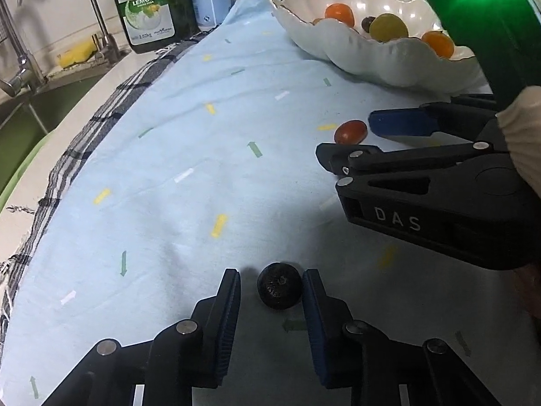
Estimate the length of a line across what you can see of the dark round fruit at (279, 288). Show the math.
Physical size: about 2.3 cm
Edges: (279, 262), (279, 310)
Size in the image = 310 - 262 = 48 px
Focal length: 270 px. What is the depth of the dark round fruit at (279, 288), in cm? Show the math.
Distance = focal length * physical size / size in the image = 270 * 2.3 / 48 = 12.9 cm
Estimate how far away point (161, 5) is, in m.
0.286
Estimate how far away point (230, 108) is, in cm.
21.5
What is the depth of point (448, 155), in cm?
8.7
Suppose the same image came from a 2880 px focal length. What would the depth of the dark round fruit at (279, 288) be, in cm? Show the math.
Distance = focal length * physical size / size in the image = 2880 * 2.3 / 48 = 138.0 cm
